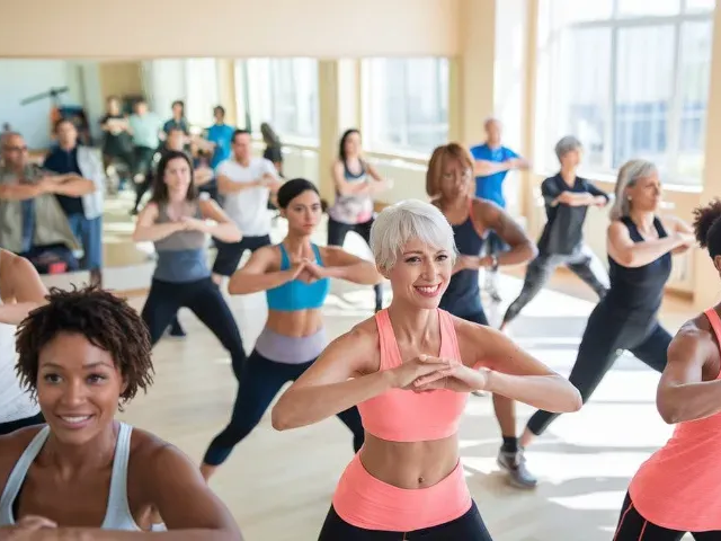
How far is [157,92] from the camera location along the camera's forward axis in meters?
6.48

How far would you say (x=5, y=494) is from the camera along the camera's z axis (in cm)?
162

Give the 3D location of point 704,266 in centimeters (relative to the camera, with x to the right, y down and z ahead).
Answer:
(233, -3, 602)

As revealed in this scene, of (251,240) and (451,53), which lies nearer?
(251,240)

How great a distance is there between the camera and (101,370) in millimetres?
1602

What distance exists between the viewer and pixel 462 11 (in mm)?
7891

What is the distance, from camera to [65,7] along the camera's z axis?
6052 millimetres

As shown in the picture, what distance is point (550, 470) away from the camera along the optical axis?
3697 mm

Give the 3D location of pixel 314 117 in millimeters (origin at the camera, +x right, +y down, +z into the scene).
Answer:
(-369, -1239, 7342)

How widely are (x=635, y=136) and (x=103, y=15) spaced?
4281 millimetres

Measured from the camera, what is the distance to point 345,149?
20.6 feet

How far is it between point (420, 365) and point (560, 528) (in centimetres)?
171

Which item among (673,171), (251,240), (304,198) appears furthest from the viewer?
(673,171)

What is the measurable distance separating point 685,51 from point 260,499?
508 cm

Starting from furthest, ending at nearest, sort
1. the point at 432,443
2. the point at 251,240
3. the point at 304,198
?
the point at 251,240
the point at 304,198
the point at 432,443

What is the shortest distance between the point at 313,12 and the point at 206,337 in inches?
112

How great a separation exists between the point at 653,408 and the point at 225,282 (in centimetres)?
399

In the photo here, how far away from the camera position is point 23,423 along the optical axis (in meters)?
2.61

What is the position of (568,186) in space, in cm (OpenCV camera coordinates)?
(120, -49, 518)

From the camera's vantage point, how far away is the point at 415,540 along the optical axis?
2.01 m

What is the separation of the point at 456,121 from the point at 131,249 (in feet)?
10.3

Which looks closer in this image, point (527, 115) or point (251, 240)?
point (251, 240)

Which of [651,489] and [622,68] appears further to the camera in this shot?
[622,68]
